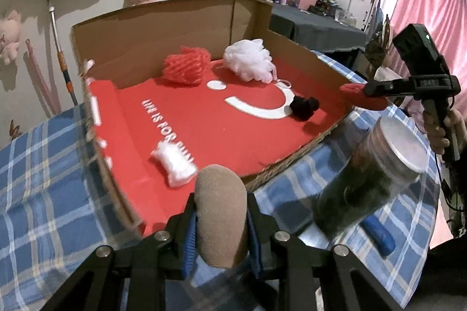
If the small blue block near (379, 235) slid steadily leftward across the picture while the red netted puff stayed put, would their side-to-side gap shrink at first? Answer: yes
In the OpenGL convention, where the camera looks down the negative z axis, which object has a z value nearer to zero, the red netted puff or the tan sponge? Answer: the tan sponge
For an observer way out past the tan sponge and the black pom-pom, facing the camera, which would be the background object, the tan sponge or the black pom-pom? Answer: the tan sponge
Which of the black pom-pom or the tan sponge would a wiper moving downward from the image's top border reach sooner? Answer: the black pom-pom
